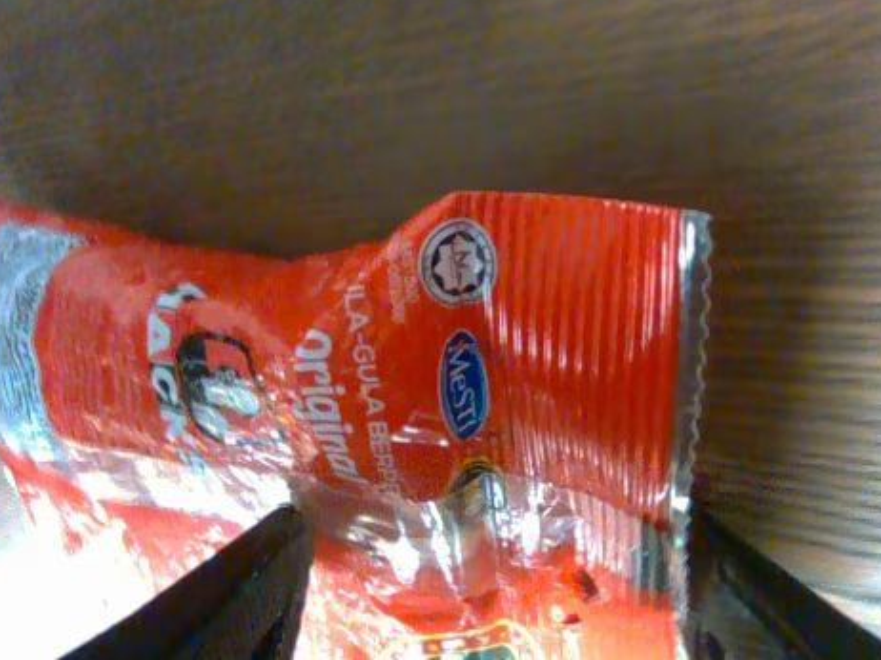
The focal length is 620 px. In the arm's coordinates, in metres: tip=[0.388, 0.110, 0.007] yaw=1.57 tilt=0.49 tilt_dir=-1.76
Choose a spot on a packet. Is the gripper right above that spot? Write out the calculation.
Packet: pixel (430, 382)
Spot straight below the gripper: (489, 541)
Gap right in the image ~ -0.002 m
Gap up in the image ~ 0.032 m
Image right, in the arm's axes = (cos(yaw), sin(yaw)) = (cos(1.57), sin(1.57)) = (0.001, 1.000)
Image up, in the arm's axes = (-sin(yaw), cos(yaw)) = (-1.000, 0.001)
Move = gap right * image right + gap up * image up = -0.002 * (0.001, 1.000) + 0.032 * (-1.000, 0.001) = (-0.032, -0.002) m
New position = tip + move = (0.388, 0.110) + (-0.032, -0.002) = (0.356, 0.108) m
Distance to move = sqrt((-0.032)**2 + (-0.002)**2) = 0.032 m
Lined up (within 0.02 m)? 0.032 >= 0.02, so no
